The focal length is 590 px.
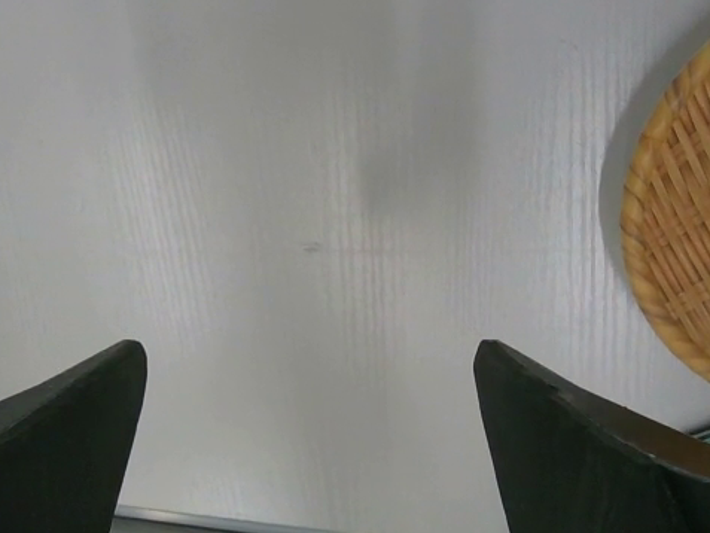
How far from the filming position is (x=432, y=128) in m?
0.262

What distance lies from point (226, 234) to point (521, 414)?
0.209 meters

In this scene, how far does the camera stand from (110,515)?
120 millimetres

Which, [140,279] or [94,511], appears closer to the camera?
[94,511]

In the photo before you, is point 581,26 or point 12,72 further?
point 12,72

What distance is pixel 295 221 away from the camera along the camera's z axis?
286mm

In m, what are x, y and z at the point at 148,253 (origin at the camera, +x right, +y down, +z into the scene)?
(-0.112, -0.007, 0.309)

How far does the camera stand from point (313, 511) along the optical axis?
1.112 feet

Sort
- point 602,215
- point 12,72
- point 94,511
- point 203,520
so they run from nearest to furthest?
point 94,511 → point 602,215 → point 12,72 → point 203,520

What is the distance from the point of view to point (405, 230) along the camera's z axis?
27.8 cm

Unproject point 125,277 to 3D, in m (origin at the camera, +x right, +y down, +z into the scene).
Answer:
(-0.127, 0.006, 0.316)

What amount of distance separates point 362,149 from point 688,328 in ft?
0.520

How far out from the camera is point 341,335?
0.300m

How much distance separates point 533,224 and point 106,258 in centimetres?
22.3

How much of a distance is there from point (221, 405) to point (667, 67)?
0.891ft

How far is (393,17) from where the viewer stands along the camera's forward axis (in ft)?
0.824

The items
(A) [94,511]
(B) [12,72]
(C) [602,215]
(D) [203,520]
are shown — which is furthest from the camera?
(D) [203,520]

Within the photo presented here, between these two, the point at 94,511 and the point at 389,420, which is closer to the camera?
the point at 94,511

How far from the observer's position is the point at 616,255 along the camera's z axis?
0.264 metres

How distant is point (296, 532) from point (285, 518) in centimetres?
1.1

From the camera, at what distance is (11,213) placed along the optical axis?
0.318m

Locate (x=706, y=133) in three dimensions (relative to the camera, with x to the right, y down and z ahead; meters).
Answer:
(0.135, -0.051, 0.229)

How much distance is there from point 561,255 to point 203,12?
0.652ft
